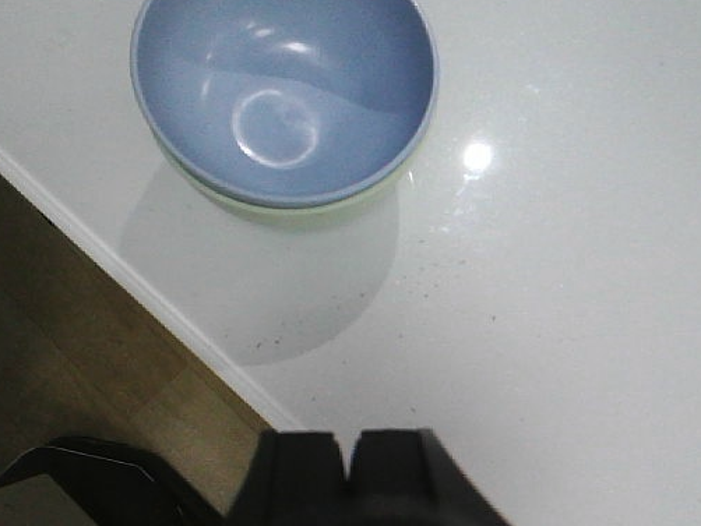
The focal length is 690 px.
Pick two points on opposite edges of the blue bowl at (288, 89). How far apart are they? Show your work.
Actual size ≈ 12.9 cm
Edges: (136, 94), (434, 94)
Size in pixels = 434 - 136 = 298 px
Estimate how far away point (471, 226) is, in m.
0.36
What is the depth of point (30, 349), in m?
1.13
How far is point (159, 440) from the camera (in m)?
1.08
